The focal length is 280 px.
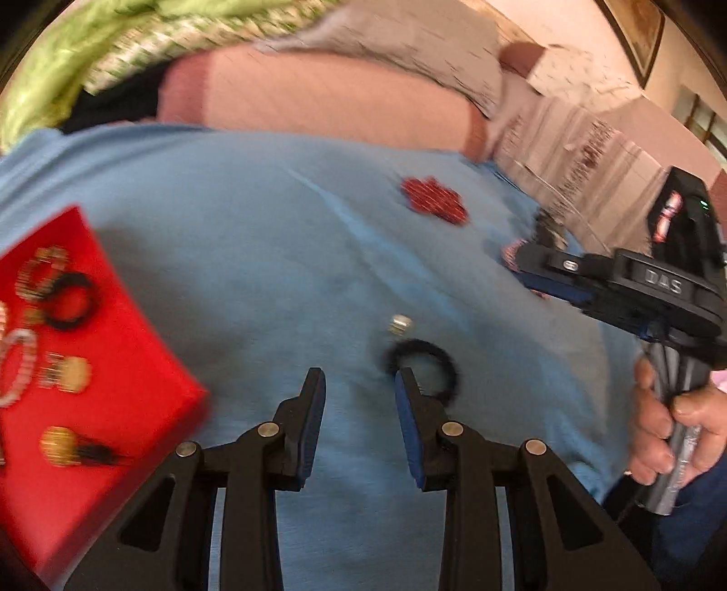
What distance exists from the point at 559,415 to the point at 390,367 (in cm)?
17.8

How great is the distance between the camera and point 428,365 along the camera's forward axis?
0.201 meters

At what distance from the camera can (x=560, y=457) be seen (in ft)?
0.563

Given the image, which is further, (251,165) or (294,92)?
(294,92)

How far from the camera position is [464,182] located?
50.1cm

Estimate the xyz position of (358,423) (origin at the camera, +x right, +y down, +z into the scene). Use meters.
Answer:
(-0.002, 0.070, 0.153)

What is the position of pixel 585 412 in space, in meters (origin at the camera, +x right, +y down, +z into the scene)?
(0.242, 0.116, 0.212)

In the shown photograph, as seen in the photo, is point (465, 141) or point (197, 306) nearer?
point (197, 306)

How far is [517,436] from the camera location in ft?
0.582

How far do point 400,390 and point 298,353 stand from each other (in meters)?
0.090

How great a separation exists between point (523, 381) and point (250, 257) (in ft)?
0.863

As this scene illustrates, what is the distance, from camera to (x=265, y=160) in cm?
33.2

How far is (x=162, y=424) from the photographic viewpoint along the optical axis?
3.66 inches

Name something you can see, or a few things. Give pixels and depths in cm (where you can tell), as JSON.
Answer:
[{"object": "small pearl earring", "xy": [400, 324], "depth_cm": 21.4}, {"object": "red tray", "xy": [150, 364], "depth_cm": 11.0}, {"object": "black bracelet", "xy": [425, 371]}, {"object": "blue sheet", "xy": [255, 255], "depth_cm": 21.8}]

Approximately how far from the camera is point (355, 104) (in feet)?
1.538

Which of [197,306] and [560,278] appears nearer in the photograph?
[560,278]

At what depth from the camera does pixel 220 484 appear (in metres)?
0.063

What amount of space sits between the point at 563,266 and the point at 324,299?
16.8 centimetres
